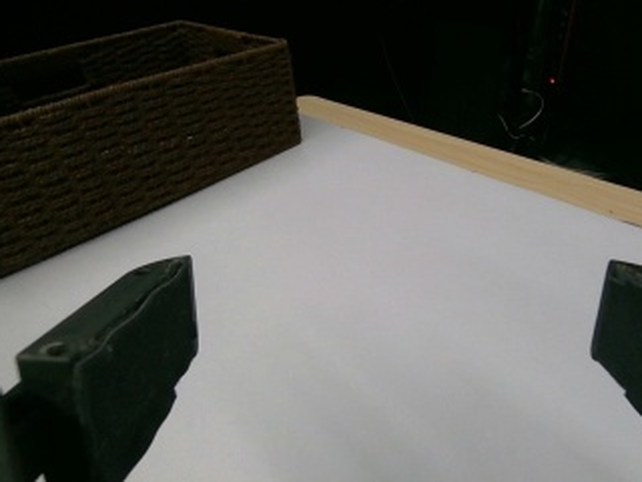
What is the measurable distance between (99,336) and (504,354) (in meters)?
0.256

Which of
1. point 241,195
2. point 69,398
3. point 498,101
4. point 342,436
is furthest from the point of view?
point 498,101

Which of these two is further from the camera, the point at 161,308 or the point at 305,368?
the point at 305,368

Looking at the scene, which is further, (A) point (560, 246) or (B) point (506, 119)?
(B) point (506, 119)

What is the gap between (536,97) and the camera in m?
1.555

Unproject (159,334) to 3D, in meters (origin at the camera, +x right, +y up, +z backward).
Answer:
(-0.028, -0.016, -0.078)

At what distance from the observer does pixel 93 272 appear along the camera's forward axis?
0.393 m

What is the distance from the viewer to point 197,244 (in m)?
0.406

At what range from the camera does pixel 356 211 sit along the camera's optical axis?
0.415 meters

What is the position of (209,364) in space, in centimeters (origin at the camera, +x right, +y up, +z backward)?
(-7.3, -8.1, -29.2)

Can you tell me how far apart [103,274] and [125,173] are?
0.325 feet

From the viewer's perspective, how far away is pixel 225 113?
0.469m

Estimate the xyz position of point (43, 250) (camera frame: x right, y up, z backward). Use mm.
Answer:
(-249, -8, -408)

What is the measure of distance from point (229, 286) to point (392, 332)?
13.7 centimetres

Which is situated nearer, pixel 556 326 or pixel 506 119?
pixel 556 326

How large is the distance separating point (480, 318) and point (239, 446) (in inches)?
6.78

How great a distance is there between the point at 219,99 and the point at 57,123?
15.0 cm

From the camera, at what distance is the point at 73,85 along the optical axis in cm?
61.8

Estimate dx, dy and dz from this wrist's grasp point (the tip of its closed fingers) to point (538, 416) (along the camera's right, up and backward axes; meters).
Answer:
(0.103, -0.090, -0.120)

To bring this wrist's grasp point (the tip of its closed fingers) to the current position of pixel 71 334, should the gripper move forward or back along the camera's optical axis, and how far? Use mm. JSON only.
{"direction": "back", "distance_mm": 46}

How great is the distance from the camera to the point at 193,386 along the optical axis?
0.280m

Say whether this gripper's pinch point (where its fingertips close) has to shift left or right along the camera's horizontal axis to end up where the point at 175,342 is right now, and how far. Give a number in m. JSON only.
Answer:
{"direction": "left", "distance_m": 0.044}

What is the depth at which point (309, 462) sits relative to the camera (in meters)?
0.230

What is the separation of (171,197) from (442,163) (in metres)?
0.290

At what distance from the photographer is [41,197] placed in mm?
391

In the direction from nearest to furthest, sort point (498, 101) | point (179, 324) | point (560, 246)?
point (179, 324), point (560, 246), point (498, 101)

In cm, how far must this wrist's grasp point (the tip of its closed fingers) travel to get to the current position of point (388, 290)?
21.8
